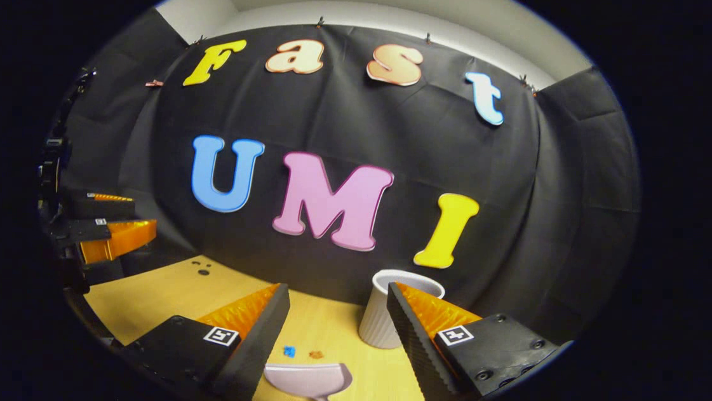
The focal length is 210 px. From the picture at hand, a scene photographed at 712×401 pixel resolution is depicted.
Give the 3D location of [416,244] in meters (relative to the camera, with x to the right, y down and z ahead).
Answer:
(0.213, 0.173, 0.673)

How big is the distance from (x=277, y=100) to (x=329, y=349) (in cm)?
94.2

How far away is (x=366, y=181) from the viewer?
2.106 ft

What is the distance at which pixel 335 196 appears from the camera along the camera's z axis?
65.3cm

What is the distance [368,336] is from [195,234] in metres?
0.777

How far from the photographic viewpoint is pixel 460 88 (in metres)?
0.590

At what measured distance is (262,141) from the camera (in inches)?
25.16

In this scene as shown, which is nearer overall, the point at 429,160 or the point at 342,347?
the point at 342,347

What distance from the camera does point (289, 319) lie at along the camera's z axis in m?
0.525

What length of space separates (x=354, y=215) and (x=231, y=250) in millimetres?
531

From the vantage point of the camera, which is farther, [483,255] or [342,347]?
[483,255]

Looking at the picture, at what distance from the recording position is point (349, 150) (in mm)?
632

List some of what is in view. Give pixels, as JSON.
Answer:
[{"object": "blue scrap", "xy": [289, 351]}, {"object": "pale dustpan", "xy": [309, 380]}, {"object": "orange scrap", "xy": [315, 354]}]

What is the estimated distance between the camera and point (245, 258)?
27.77 inches

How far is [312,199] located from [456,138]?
555mm

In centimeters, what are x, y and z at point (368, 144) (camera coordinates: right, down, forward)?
(4.1, -20.3, 62.8)

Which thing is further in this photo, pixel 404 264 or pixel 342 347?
pixel 404 264

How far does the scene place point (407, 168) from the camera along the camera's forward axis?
2.089 feet
